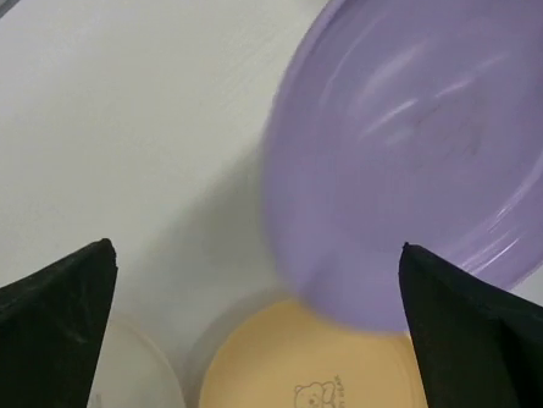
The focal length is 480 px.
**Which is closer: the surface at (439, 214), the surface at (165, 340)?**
surface at (439, 214)

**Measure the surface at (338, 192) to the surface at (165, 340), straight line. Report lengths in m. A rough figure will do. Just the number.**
0.27

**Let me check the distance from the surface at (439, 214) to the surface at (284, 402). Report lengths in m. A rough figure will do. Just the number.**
0.26

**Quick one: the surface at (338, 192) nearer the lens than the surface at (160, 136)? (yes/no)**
Yes

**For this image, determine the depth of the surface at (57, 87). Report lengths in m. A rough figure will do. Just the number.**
0.42

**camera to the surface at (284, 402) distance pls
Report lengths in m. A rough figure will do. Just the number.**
0.42

